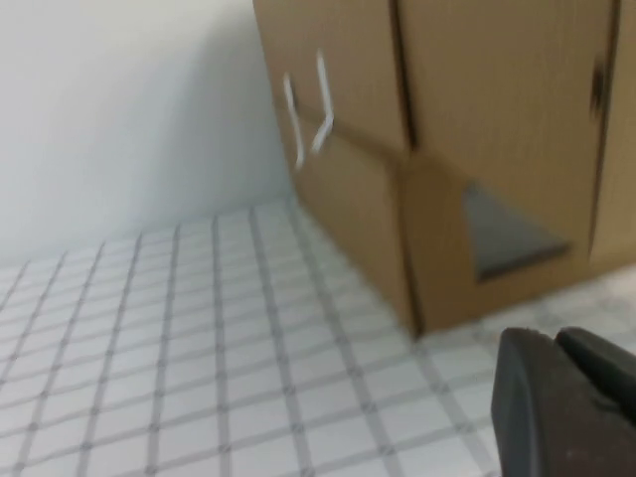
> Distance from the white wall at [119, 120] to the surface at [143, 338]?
321 millimeters
